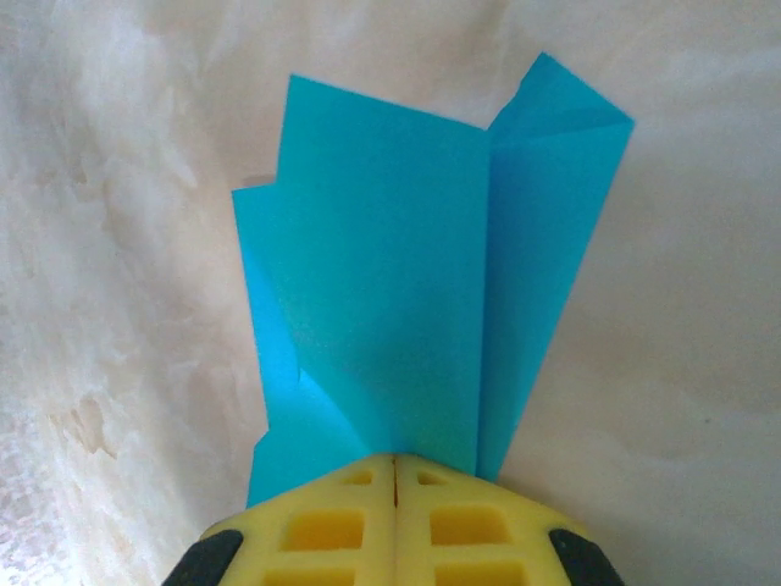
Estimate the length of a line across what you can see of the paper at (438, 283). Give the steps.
Real size ≈ 5.8 cm
Edge pixels: (431, 115), (446, 464)
Size in pixels = sqrt((446 - 431)^2 + (464 - 115)^2) = 349 px
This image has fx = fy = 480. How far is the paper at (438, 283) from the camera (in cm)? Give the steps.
Distance from the camera = focal length * real size / size in pixels = 480 * 5.8 / 349 = 8.0 cm
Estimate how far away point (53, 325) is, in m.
0.215
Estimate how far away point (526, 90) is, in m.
0.065
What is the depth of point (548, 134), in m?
0.064
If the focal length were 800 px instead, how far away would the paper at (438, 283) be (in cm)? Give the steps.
Distance from the camera = focal length * real size / size in pixels = 800 * 5.8 / 349 = 13.3 cm
